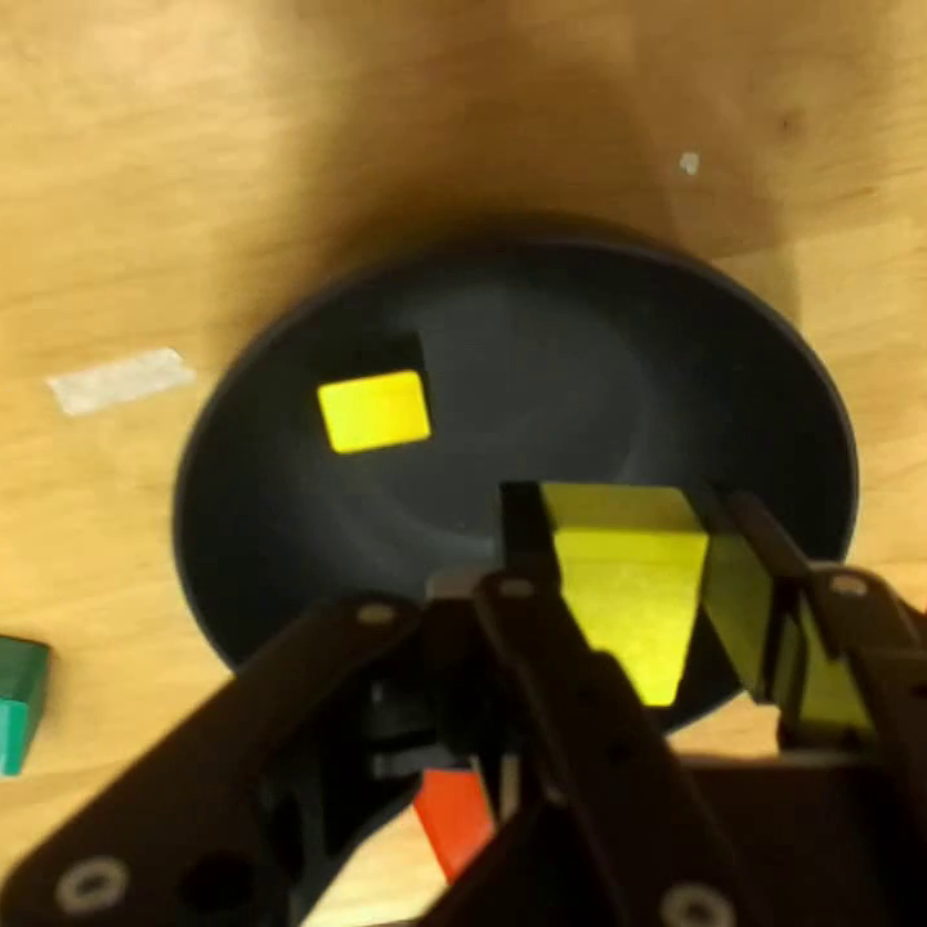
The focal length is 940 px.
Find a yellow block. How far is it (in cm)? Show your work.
Position in the image: (376, 416)
Edges: (324, 421), (426, 403)
Span in pixels = √((426 - 324)² + (421 - 403)²) = 104 px
Real span ≈ 2.8 cm
Distance = focal length · real span / span in pixels = 940 · 2.8 / 104 = 25.3 cm
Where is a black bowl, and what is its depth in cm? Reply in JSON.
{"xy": [616, 371], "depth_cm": 28.0}
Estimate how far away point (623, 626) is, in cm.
16.1
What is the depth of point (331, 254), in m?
0.259
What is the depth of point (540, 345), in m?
0.274
